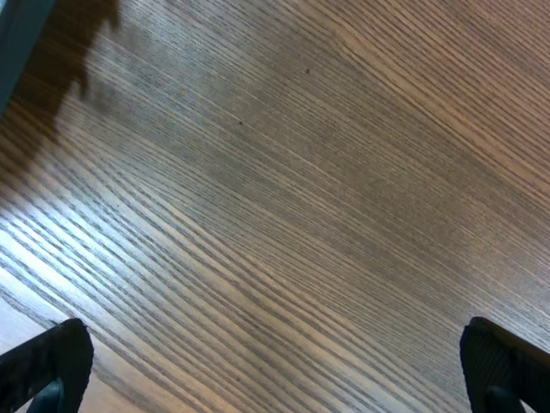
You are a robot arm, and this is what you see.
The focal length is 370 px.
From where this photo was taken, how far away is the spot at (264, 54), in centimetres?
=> 20
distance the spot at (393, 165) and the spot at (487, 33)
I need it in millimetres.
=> 83
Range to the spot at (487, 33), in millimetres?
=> 193
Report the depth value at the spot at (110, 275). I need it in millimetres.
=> 226
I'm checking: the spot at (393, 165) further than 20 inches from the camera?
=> No.
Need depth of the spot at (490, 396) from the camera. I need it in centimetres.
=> 8
